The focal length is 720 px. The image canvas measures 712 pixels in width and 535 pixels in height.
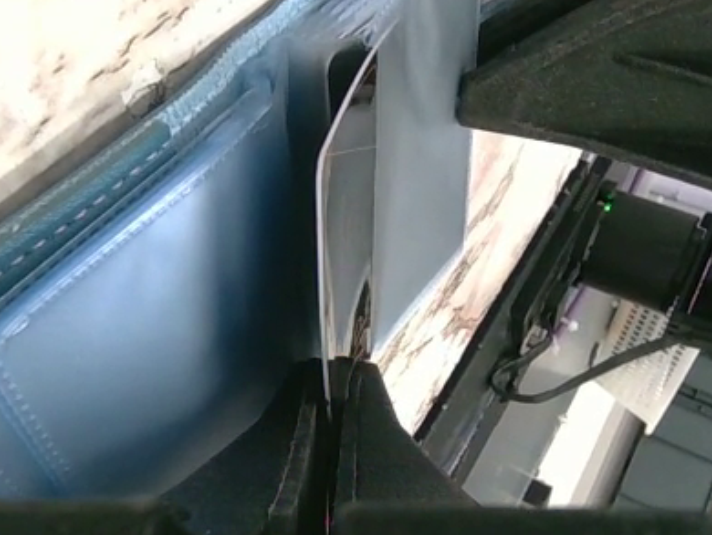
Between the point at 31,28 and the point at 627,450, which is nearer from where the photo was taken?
the point at 31,28

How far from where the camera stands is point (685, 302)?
398mm

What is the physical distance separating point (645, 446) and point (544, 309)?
2264 mm

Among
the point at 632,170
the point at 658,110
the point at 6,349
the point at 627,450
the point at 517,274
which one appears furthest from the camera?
the point at 627,450

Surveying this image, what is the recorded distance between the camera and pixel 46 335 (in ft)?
0.27

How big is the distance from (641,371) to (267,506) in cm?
95.6

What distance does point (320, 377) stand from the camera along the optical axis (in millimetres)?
131

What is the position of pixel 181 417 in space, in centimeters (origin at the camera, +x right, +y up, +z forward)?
(-2.7, -2.4, 11.3)

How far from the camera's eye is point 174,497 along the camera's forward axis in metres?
0.08

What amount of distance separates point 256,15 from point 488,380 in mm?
311

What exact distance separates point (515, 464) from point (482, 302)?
0.37 metres

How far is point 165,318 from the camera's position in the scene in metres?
0.10

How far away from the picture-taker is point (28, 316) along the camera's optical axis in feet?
0.26

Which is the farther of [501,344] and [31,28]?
[501,344]

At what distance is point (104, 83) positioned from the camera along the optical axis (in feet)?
0.30

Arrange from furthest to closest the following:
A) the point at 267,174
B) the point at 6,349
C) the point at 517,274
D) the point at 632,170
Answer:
the point at 632,170
the point at 517,274
the point at 267,174
the point at 6,349

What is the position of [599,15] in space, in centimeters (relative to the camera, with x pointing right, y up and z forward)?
(5.0, 5.1, 14.6)

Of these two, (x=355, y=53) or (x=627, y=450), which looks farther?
(x=627, y=450)

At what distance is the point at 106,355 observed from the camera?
93 mm

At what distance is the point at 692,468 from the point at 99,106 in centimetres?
261.6

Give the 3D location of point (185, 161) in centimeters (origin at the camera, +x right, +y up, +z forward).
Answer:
(-2.3, 1.4, 9.8)

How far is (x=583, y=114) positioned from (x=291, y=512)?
122mm

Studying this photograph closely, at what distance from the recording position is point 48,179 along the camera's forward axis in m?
0.09
